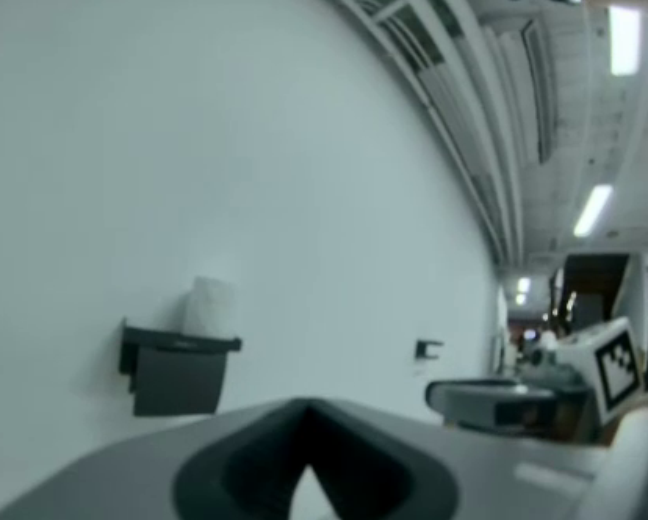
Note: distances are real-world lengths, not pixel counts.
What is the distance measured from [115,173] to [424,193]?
1.314 meters

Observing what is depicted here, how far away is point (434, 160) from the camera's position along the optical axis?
4.765 feet

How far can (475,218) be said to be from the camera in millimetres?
2451

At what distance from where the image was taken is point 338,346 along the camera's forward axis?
64.9 centimetres

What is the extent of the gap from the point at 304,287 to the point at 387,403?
663 millimetres

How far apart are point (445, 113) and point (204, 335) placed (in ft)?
6.352

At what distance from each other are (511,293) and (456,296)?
495.3cm

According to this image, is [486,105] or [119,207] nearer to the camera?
[119,207]

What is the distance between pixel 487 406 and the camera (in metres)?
0.122

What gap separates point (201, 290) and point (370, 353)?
623mm

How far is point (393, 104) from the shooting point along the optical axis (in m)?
1.081

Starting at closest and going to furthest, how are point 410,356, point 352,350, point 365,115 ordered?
point 352,350, point 365,115, point 410,356

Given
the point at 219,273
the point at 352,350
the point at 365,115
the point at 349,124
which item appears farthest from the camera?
the point at 365,115

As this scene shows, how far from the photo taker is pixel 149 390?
235 mm

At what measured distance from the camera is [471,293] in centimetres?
209.1

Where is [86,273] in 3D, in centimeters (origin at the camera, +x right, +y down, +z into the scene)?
(-35.2, 1.2, 25.5)

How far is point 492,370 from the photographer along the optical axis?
11.508 feet

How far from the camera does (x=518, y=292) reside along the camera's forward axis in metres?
4.889

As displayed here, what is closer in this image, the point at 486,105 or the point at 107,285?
the point at 107,285

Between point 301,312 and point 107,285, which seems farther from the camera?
point 301,312

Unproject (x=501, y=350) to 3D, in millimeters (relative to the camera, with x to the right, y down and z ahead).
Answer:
(3209, 1536, 3545)

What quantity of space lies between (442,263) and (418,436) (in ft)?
4.910

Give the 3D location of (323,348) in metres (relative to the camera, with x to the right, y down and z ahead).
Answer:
(0.000, 0.236, 0.603)
